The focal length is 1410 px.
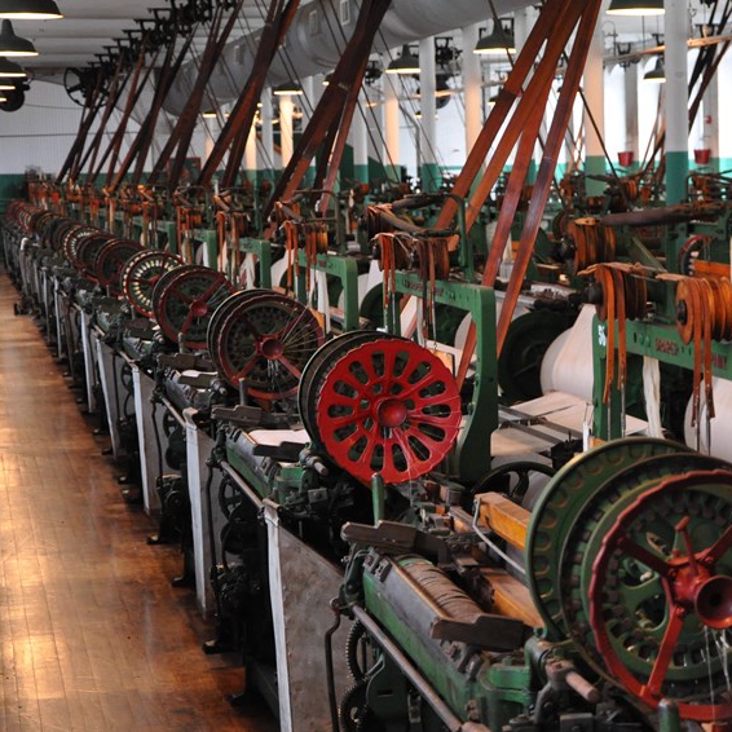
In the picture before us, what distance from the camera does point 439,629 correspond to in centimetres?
284

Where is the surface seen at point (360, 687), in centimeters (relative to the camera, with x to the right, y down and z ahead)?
(-2, 88, 385)

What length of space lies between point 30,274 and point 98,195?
113 inches

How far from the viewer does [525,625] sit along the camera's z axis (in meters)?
3.00

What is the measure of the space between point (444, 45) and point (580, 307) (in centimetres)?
1612

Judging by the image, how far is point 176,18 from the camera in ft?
49.6

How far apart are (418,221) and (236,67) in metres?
12.7

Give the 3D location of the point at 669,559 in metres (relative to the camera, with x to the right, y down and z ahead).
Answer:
(0.50, 0.32, 2.33)

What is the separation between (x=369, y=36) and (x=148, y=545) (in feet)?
10.0

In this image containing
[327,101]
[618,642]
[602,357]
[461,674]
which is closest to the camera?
[618,642]

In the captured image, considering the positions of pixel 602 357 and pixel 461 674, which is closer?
pixel 461 674

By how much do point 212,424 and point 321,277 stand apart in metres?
1.00

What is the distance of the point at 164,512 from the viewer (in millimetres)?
7325

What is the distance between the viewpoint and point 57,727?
512cm

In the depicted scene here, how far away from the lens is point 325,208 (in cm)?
849

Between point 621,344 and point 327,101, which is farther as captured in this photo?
point 327,101

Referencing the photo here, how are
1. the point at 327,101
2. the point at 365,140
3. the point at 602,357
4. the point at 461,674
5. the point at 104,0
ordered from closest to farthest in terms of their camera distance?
the point at 461,674 < the point at 602,357 < the point at 327,101 < the point at 104,0 < the point at 365,140

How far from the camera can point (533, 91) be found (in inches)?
236

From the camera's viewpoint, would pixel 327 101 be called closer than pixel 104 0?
Yes

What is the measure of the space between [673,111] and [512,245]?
1.93 metres

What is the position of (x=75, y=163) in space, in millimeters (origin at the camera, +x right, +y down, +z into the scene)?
(-4435, -3092, 21461)

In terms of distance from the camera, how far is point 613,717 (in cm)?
253

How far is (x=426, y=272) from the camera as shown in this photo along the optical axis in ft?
16.2
